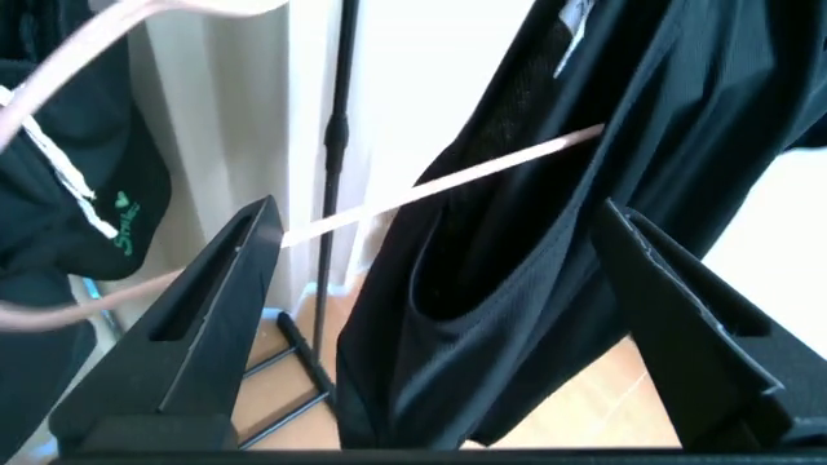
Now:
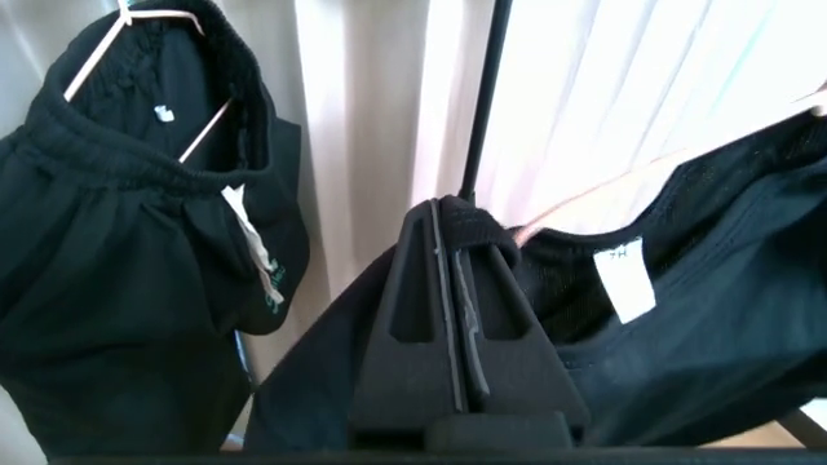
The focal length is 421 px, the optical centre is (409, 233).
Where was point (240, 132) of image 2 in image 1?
[25, 18]
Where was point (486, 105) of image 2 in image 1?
[352, 18]
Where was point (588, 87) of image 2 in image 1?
[474, 19]
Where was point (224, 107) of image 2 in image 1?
out of view
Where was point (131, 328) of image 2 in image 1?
out of view
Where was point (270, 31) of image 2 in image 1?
out of view
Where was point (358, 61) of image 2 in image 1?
out of view
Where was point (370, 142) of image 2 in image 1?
[236, 63]
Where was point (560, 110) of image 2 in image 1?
[446, 42]
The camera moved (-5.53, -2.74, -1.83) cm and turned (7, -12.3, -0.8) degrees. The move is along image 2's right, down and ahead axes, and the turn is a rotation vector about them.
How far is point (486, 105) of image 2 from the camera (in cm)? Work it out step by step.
Same point in image 1: (352, 18)
Lens distortion: small
With the camera's turn undone = (352, 18) rotated by (-7, 12.3, 0.8) degrees = (446, 80)
Disparity in x = 446 − 486 = -40 px
Pixels from centre = 446 − 409 = 37 px
Depth = (focal length × move right − pixels from centre × move ahead) ÷ disparity = (421 × (-5.53) − 37 × (-1.83)) ÷ (-40) = (-2328.13 − (-67.71)) ÷ (-40) = -2260.42 ÷ (-40) = 56.5 cm
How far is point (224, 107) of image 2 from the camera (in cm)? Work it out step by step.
Same point in image 1: out of view, so can't triangulate
Estimated depth ≈ 46.2 cm
